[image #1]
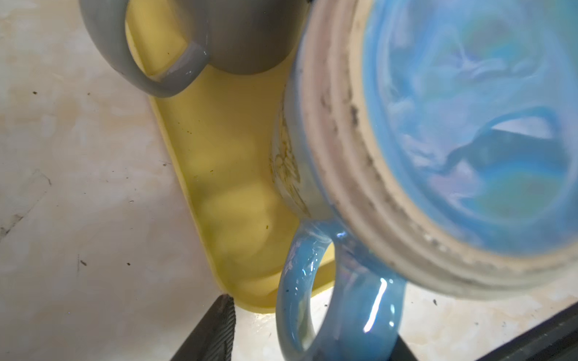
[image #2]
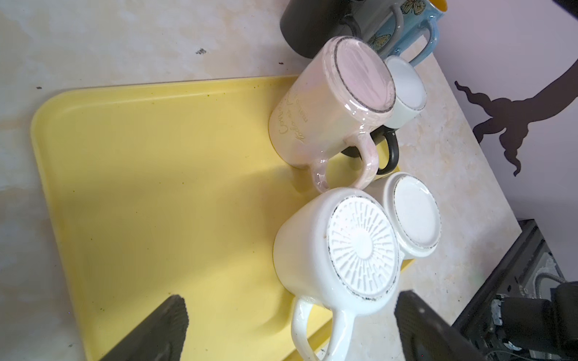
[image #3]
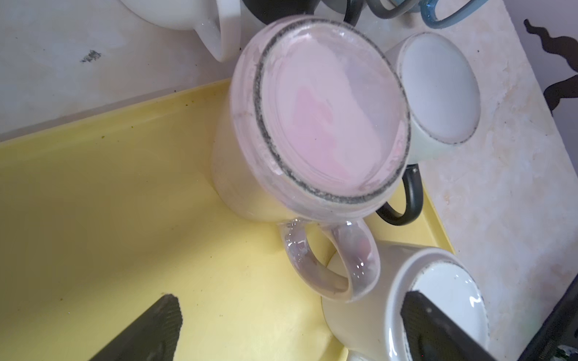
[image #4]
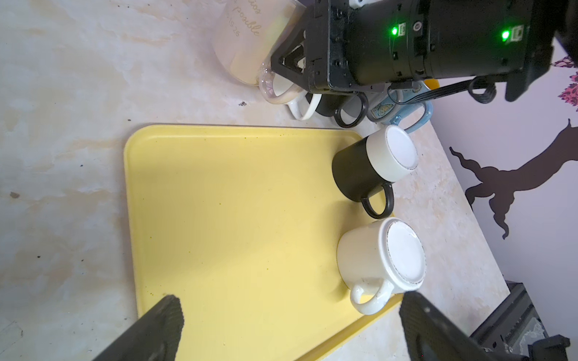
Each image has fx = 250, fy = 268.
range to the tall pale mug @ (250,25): 25 centimeters
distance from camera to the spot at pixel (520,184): 59 centimeters
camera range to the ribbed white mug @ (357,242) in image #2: 19 centimeters
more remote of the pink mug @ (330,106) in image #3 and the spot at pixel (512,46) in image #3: the spot at pixel (512,46) in image #3
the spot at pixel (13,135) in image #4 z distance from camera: 21 centimeters
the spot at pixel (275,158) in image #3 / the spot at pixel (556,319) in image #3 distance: 45 centimeters
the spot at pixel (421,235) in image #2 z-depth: 24 centimeters
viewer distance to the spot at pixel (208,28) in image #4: 37 centimeters
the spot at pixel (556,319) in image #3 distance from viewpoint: 31 centimeters
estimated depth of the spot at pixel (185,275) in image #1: 15 centimeters
